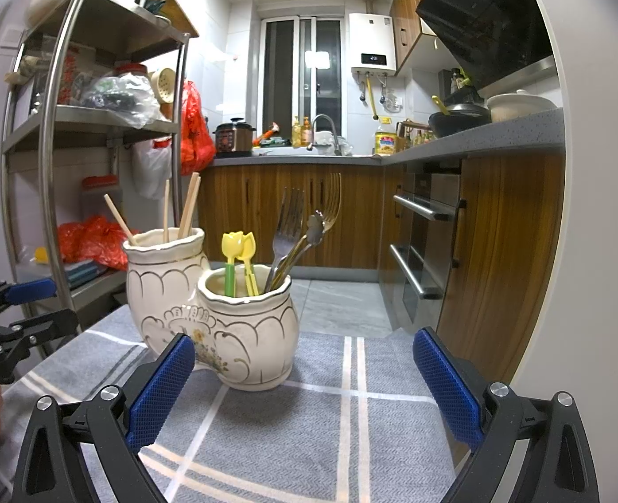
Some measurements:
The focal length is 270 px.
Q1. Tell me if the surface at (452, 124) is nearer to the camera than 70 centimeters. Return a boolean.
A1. False

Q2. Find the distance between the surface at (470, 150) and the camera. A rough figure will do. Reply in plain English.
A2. The surface at (470, 150) lies at roughly 41 centimeters from the camera.

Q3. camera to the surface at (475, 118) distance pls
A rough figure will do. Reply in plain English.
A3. Along the camera's viewing axis, the surface at (475, 118) is 80 centimeters out.

